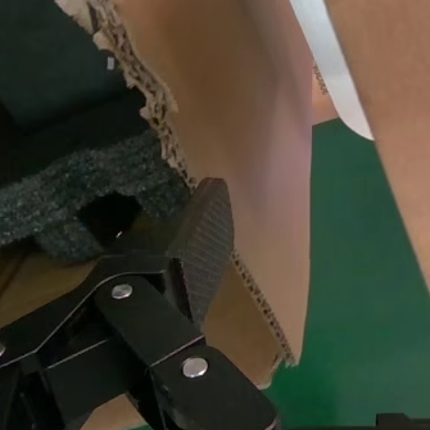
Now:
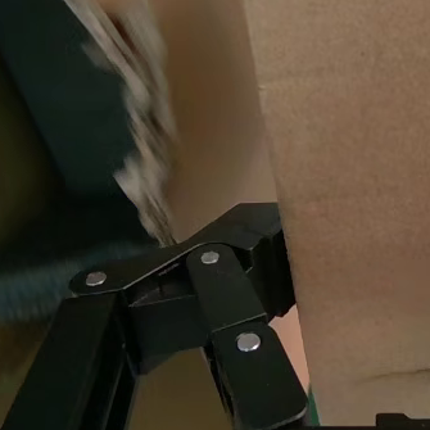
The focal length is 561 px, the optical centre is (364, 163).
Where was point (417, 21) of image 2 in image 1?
moved
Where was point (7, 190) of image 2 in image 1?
out of view
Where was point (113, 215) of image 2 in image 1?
[65, 126]
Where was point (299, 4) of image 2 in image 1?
moved
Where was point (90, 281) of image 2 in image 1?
on the gripper
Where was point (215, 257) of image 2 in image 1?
on the gripper
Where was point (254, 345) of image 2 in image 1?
on the gripper
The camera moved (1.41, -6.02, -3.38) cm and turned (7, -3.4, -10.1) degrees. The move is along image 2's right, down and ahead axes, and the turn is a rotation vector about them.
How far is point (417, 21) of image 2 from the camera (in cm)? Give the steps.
In image 1: it moved, so can't triangulate
Depth ~ 11.1 cm
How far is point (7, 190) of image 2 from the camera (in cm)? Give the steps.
In image 1: out of view, so can't triangulate
Depth ~ 48.7 cm
